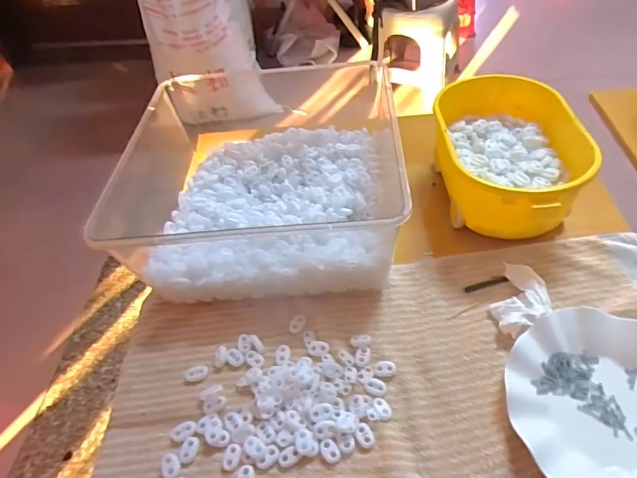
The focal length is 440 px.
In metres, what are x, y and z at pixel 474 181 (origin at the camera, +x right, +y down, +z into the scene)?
(0.173, -0.064, 0.471)

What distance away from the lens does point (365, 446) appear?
15.54 inches

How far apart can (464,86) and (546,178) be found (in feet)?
0.659

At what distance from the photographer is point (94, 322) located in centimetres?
113.0

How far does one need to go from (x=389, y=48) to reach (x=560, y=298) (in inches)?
62.92

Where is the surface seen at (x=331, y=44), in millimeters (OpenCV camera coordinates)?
(62, -850, 1909)

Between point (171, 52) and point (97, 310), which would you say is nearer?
point (97, 310)

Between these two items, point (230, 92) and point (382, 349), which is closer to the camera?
point (382, 349)

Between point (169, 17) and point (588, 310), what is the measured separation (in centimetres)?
148.0

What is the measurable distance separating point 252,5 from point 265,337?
223.6 centimetres

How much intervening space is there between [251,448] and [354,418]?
9.5cm

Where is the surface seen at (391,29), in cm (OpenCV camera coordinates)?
(25.6, -72.7, 150.1)

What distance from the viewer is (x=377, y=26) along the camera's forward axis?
155.8 centimetres

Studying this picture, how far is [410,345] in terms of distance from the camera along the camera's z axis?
0.458 meters

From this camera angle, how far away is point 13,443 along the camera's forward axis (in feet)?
3.084

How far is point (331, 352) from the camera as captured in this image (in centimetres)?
45.6

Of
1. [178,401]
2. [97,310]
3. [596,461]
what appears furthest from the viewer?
[97,310]

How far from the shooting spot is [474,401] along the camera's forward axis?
1.349ft

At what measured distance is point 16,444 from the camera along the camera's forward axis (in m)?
0.942

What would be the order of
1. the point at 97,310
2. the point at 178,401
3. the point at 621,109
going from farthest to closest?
the point at 97,310 > the point at 621,109 > the point at 178,401

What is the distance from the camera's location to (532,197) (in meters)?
0.444

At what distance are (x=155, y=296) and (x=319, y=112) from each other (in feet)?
4.245
